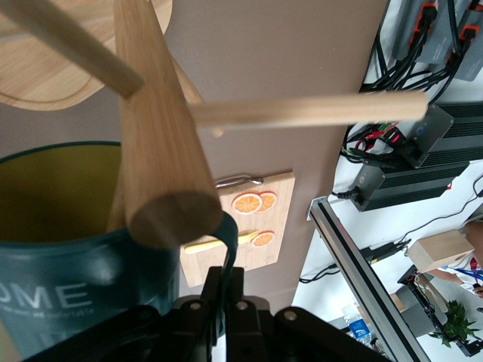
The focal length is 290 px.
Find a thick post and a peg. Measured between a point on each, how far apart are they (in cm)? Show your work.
Thick post: at (155, 151), depth ≈ 8.0 cm
Peg: at (302, 112), depth ≈ 9.6 cm
Offset across the image ≈ 4.6 cm
Depth offset = 9.6 − 8.0 = 1.6 cm
Total distance = √(offset across the image² + depth offset²) = √(4.6² + 1.6²) = 4.9 cm
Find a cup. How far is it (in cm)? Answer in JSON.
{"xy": [69, 295], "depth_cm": 9.8}
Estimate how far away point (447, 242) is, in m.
1.103
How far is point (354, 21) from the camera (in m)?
0.368
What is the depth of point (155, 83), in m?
0.101
